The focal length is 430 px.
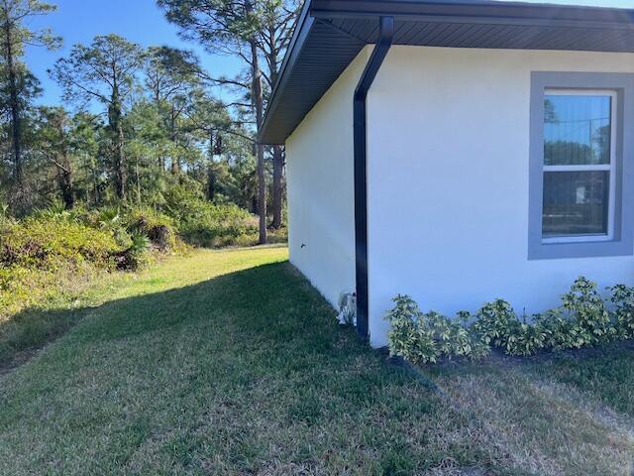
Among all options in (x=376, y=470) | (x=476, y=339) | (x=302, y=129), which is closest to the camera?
(x=376, y=470)

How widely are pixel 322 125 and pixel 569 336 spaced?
3.96m

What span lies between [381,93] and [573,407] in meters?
2.85

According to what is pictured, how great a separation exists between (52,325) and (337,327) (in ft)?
13.4

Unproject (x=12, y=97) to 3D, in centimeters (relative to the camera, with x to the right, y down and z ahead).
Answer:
(-1506, -693, 2120)

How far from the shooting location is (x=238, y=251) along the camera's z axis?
16.3 metres

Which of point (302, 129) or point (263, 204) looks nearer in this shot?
point (302, 129)

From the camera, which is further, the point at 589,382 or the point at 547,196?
the point at 547,196

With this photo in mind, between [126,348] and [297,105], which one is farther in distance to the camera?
[297,105]

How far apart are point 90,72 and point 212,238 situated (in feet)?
40.5

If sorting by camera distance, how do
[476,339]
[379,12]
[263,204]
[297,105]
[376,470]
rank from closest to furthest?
[376,470] → [379,12] → [476,339] → [297,105] → [263,204]

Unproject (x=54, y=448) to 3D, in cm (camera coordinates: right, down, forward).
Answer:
(-166, 133, 271)

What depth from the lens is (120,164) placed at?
74.7 feet

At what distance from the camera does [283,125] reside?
8.20 m

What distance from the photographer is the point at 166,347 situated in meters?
4.55

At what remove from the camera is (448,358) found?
3674mm

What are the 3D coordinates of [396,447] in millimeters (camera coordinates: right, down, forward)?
(460, 1208, 2473)

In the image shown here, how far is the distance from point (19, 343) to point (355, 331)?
164 inches

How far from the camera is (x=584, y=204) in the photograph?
14.4ft

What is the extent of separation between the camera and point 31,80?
2197 cm

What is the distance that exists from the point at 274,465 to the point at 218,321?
318 cm

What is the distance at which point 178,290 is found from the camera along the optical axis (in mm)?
7930

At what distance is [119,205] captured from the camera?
1744cm
